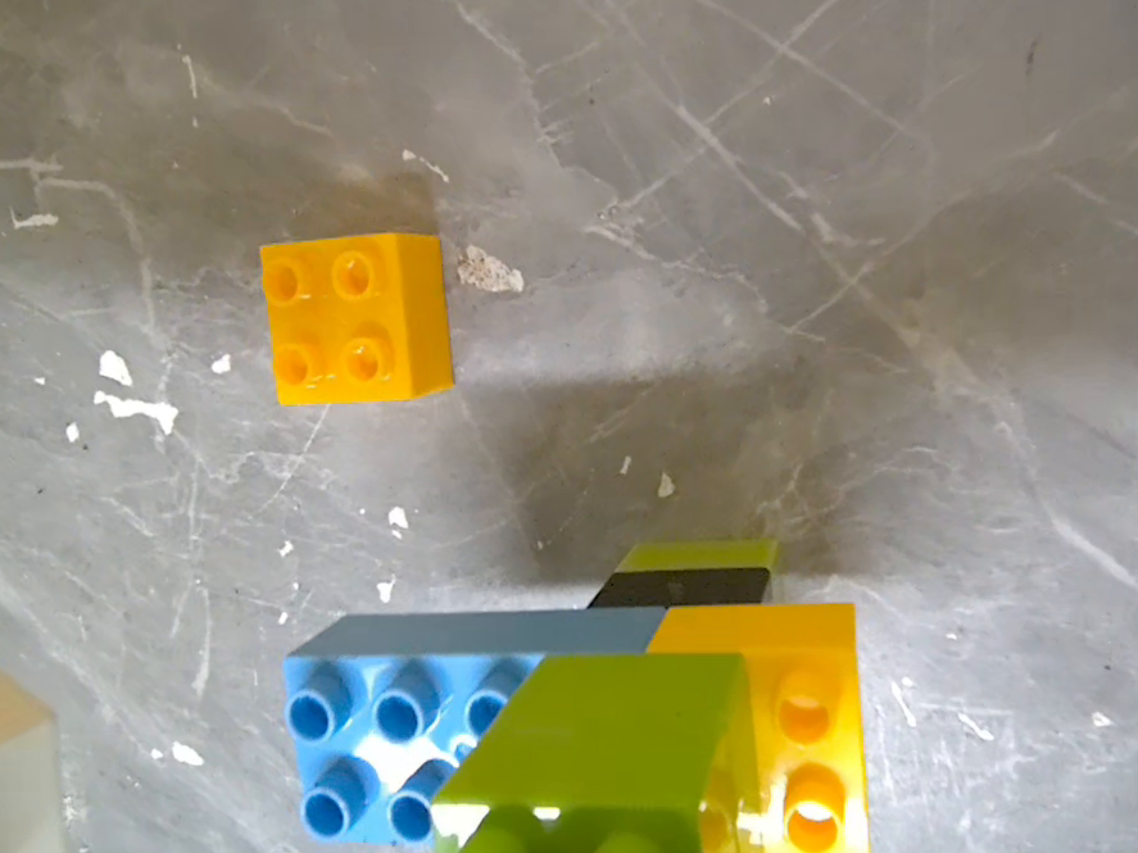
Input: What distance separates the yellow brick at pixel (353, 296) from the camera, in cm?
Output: 17 centimeters
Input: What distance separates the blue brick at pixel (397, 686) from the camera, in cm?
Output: 14 centimeters
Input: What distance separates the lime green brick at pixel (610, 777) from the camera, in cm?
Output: 9 centimeters
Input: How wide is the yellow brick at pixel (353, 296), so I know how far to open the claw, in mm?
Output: 36 millimeters
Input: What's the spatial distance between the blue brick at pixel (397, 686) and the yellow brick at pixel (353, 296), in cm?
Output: 7 centimeters
